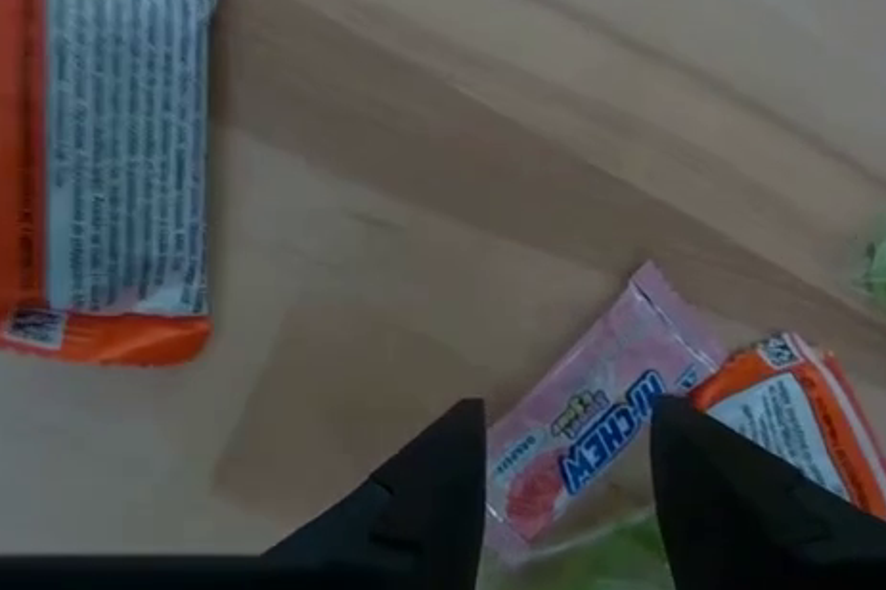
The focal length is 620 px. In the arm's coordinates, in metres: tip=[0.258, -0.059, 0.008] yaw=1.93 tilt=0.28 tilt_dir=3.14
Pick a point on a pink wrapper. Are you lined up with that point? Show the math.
Pink wrapper: pixel (649, 353)
Spot straight below the gripper: (535, 392)
Error right in the image ≈ 0.024 m
Error up in the image ≈ 0.008 m
Image right, in the arm's axes = (cos(yaw), sin(yaw)) = (cos(1.93), sin(1.93)) = (-0.352, 0.936)
Image up, in the arm's axes = (-sin(yaw), cos(yaw)) = (-0.936, -0.352)
Move = error right * image right + error up * image up = 0.024 * (-0.352, 0.936) + 0.008 * (-0.936, -0.352) = (-0.016, 0.020) m
Target = tip + move = (0.258, -0.059) + (-0.016, 0.020) = (0.242, -0.039) m
Length of the move = sqrt((-0.016)^2 + 0.020^2) = 0.026 m
Lined up (within 0.02 m)? 0.026 >= 0.02, so no
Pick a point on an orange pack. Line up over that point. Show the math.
Orange pack: pixel (83, 286)
Spot straight below the gripper: (535, 392)
Error right in the image ≈ -0.079 m
Error up in the image ≈ 0.023 m
Image right, in the arm's axes = (cos(yaw), sin(yaw)) = (cos(1.93), sin(1.93)) = (-0.352, 0.936)
Image up, in the arm's axes = (-sin(yaw), cos(yaw)) = (-0.936, -0.352)
Move = error right * image right + error up * image up = -0.079 * (-0.352, 0.936) + 0.023 * (-0.936, -0.352) = (0.006, -0.082) m
Target = tip + move = (0.258, -0.059) + (0.006, -0.082) = (0.264, -0.141) m
Length of the move = sqrt(0.006^2 + (-0.082)^2) = 0.082 m
Lined up before the move (within 0.02 m)? 0.082 >= 0.02, so no
